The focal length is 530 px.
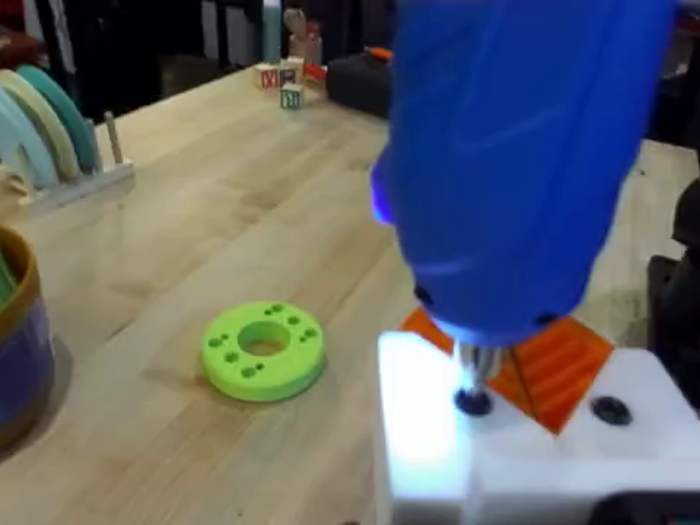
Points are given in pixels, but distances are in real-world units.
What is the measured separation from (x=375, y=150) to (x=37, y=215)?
41.2 cm

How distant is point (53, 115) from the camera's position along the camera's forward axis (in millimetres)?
505

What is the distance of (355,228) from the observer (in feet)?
1.834

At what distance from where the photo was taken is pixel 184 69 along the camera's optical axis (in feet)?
7.220

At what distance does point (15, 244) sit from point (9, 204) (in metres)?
0.254

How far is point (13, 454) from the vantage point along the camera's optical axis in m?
0.317

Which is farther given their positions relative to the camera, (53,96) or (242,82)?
(242,82)

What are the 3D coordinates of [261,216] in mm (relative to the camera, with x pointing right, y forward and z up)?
(-93, 563, 49)

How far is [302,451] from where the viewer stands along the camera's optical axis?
33.4 centimetres

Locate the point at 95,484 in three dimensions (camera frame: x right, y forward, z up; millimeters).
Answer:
(-146, 305, -128)

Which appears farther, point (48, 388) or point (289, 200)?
point (289, 200)

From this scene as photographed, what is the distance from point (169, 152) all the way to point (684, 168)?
2.365 feet

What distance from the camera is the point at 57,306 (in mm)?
425

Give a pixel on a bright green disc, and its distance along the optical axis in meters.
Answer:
(264, 347), 0.400 meters

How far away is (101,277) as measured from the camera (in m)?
0.460

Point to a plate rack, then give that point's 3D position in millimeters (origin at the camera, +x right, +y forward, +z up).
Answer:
(78, 188), at (-284, 559, 77)

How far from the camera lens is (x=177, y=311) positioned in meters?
0.432

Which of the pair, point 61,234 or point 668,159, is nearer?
point 61,234

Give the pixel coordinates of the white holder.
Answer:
[550, 438]

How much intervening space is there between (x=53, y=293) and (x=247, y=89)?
22.00 inches
